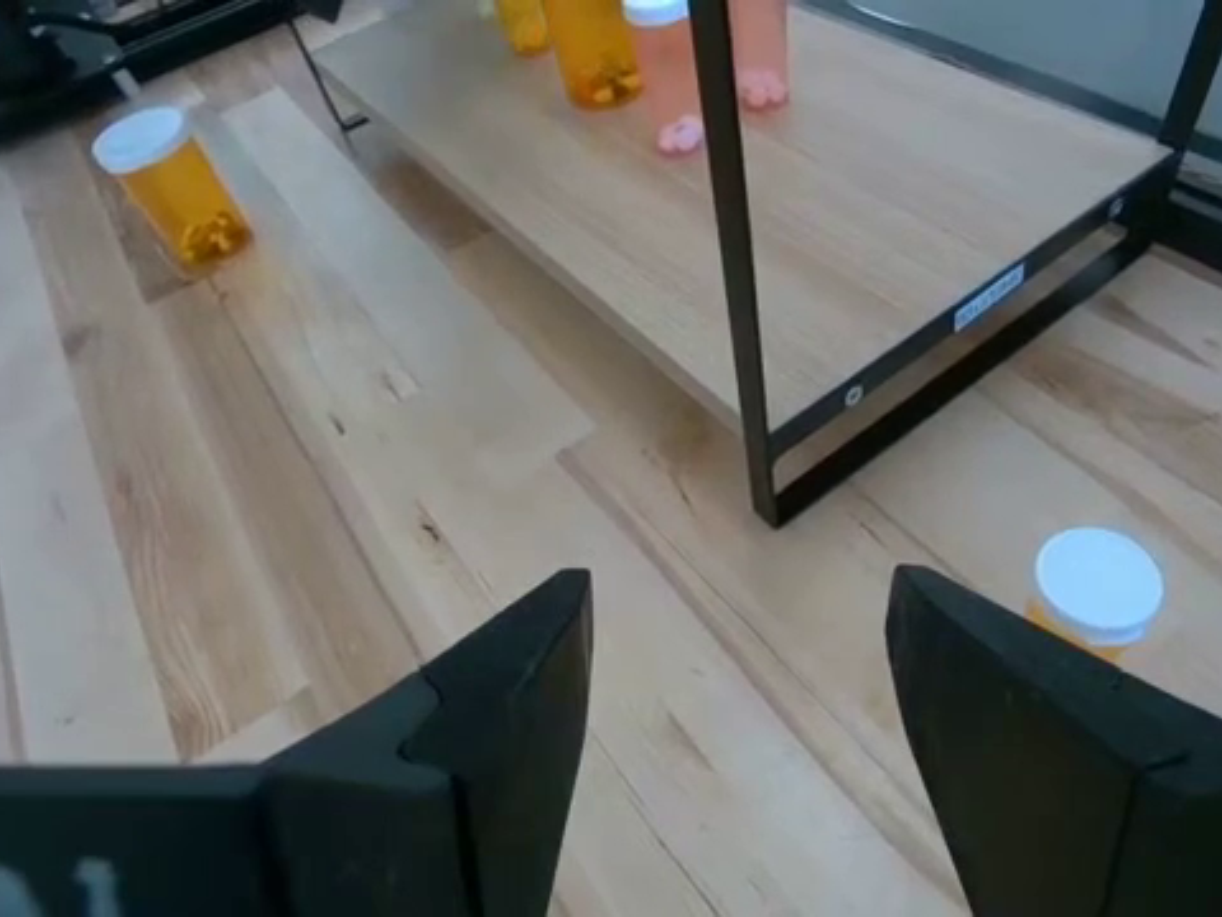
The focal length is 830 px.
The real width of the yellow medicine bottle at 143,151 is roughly 1.6 inches.
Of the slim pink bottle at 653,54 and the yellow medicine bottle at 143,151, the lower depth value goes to the slim pink bottle.
